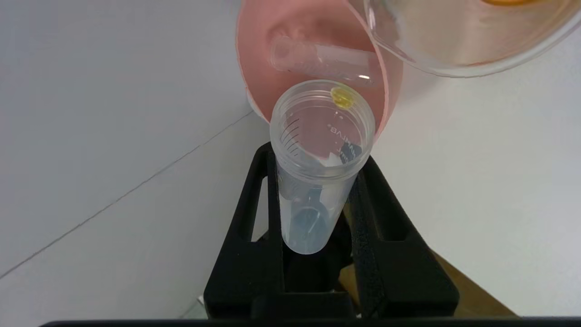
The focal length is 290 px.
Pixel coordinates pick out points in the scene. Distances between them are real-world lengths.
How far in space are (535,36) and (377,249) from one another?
0.193 metres

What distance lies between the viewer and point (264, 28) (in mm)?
260

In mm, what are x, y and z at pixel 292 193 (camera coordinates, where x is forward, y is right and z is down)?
(115, 2, 13)

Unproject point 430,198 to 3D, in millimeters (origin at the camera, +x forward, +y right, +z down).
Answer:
(311, 153, 39)

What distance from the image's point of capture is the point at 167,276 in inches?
20.12

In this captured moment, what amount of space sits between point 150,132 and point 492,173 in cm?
34.0

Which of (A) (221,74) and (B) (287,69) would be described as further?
(A) (221,74)

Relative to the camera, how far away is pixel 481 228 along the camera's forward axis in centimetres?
28.8

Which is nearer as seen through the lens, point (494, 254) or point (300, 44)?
point (300, 44)

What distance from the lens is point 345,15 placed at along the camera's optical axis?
0.240 metres

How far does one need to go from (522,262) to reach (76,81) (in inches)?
16.98

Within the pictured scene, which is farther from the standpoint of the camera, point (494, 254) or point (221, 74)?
point (221, 74)

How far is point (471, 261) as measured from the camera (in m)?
0.322

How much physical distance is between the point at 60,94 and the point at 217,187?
0.951ft

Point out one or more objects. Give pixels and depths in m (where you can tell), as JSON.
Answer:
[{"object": "pink bowl", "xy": [258, 68], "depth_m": 0.281}, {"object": "empty clear tube", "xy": [317, 58]}]

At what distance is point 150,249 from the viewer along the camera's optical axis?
0.431 m

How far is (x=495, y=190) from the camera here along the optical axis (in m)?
0.255

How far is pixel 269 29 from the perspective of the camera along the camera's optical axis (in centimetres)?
26.4
